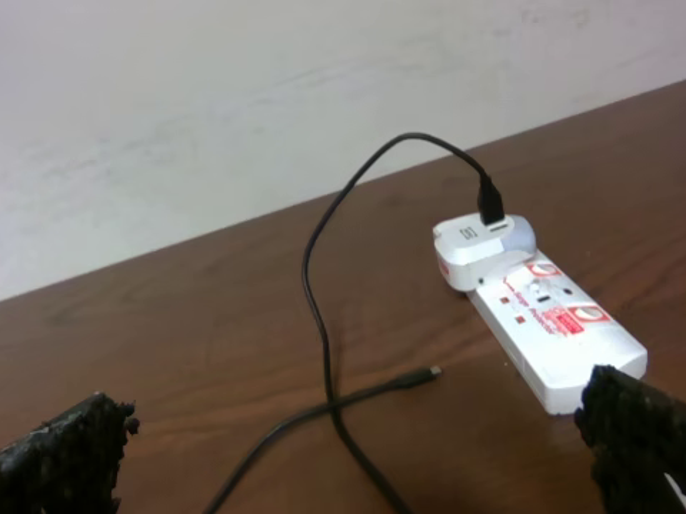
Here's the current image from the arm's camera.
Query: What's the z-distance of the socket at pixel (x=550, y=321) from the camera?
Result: That's 28.7 centimeters.
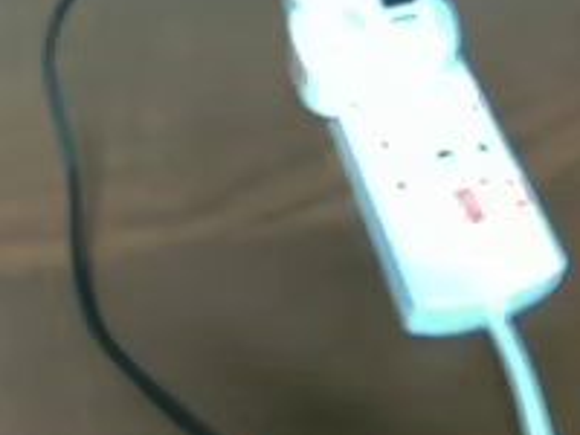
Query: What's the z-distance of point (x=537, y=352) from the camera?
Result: That's 38.2 centimeters.
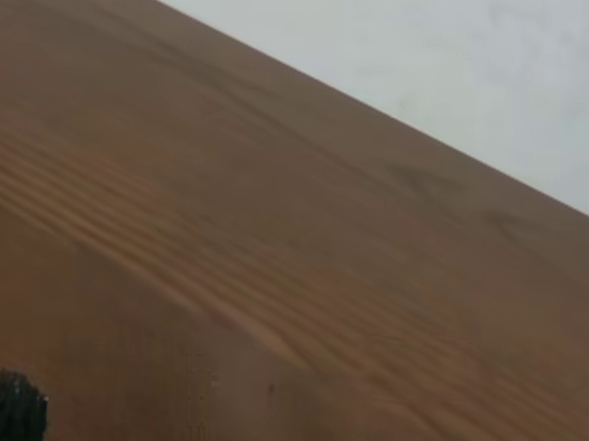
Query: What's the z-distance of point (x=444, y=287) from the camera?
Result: That's 42.1 centimeters.
